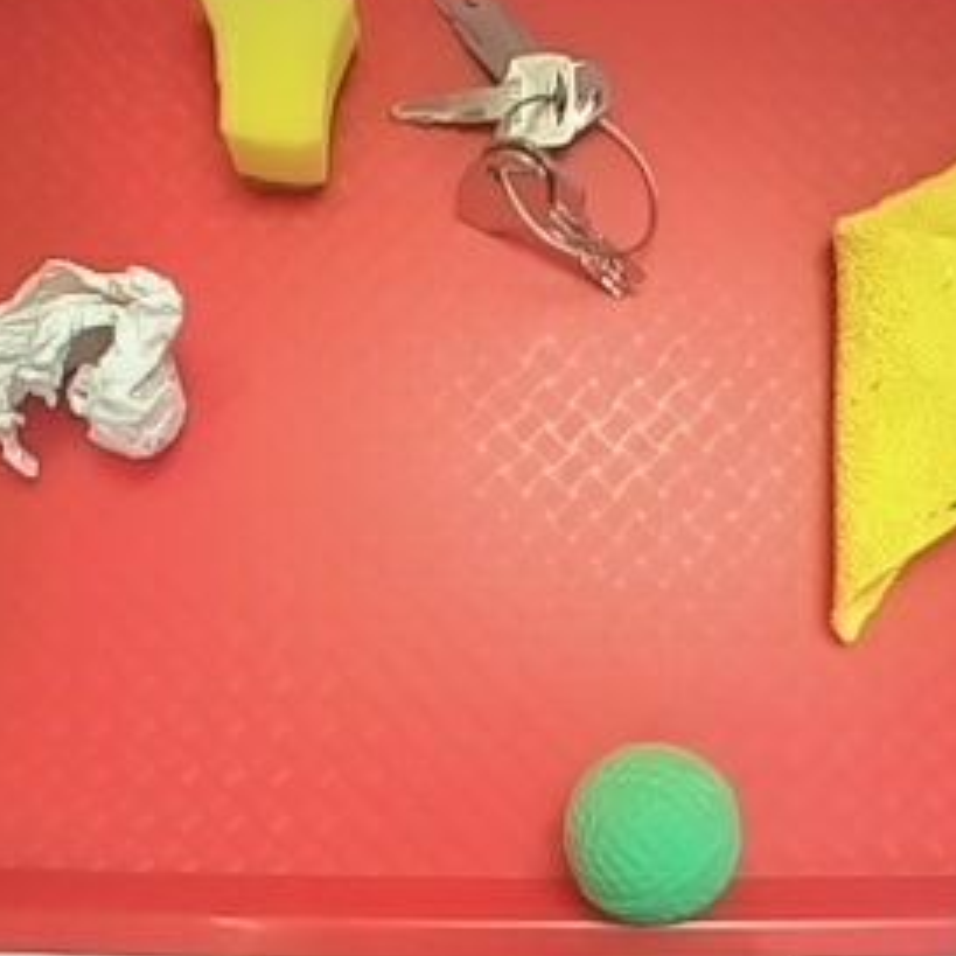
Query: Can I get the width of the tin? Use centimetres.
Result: Can't see any tin.
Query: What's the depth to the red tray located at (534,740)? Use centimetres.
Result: 29.1
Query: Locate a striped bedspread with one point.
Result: No striped bedspread in view.
